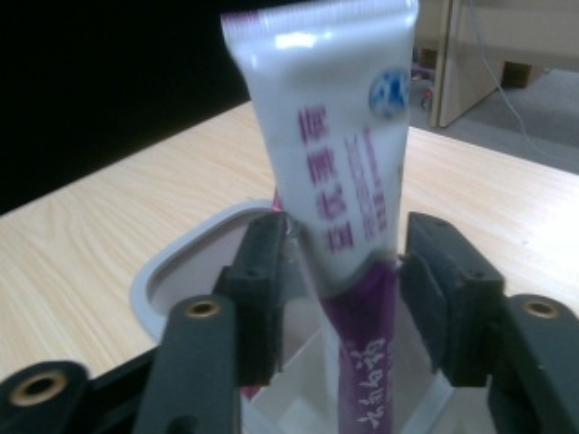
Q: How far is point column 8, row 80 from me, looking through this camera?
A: About 16.1 inches
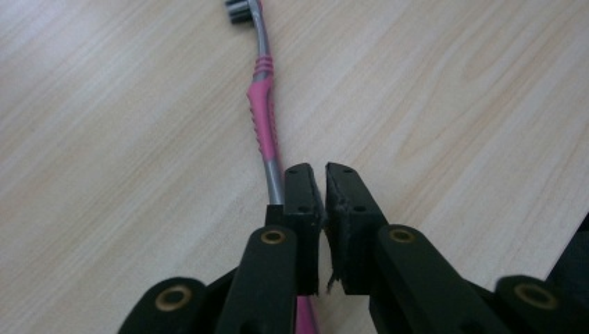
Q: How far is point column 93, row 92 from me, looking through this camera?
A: About 5.8 inches
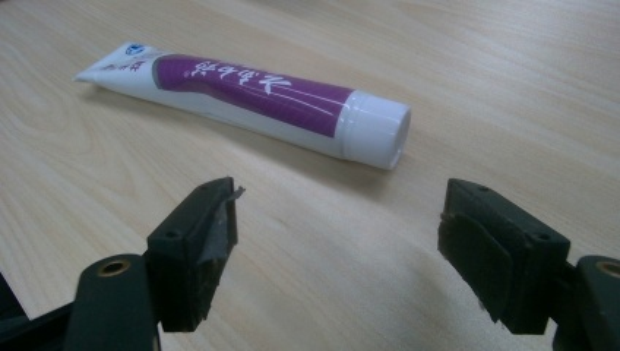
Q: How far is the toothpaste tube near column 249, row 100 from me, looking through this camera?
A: About 5.5 inches
